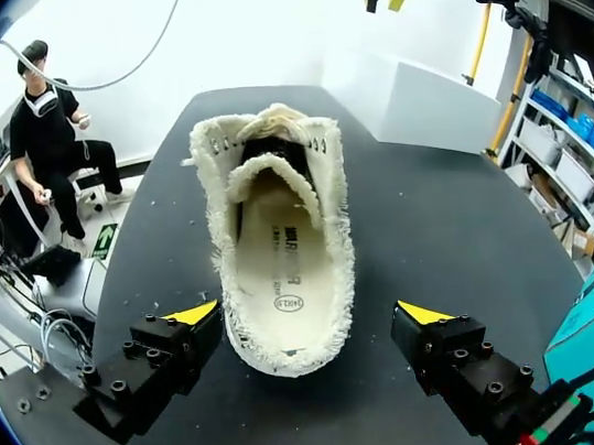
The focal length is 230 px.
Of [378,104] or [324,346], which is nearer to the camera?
[324,346]

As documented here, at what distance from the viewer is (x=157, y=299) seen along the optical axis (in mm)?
149

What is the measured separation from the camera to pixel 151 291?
0.15 metres

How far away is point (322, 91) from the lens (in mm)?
561

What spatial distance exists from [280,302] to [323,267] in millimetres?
36

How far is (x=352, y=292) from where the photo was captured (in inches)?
4.45

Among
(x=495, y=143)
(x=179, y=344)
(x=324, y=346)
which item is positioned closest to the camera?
(x=179, y=344)

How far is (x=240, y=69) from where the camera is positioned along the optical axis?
1227 millimetres

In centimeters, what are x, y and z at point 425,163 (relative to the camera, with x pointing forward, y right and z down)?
(32.2, 20.4, -9.5)

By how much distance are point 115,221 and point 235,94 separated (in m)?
1.25

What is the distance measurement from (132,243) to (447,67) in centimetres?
205.2

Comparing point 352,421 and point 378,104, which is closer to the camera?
point 352,421

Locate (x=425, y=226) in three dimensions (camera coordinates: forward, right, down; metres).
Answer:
(0.221, 0.137, 0.004)

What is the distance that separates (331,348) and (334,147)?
0.10 meters

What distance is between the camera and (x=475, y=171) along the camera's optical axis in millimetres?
335

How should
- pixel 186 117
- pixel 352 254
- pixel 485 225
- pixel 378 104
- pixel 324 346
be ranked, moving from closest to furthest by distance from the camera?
pixel 324 346 < pixel 352 254 < pixel 485 225 < pixel 378 104 < pixel 186 117

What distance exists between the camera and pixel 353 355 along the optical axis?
132 millimetres

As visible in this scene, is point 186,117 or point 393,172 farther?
point 186,117

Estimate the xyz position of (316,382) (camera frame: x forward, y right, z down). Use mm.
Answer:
(118, 11, 99)

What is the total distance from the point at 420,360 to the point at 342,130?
37.2 centimetres

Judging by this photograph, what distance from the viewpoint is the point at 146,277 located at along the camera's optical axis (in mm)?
160

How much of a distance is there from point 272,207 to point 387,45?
165.6 centimetres

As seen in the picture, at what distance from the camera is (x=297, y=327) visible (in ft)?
0.40
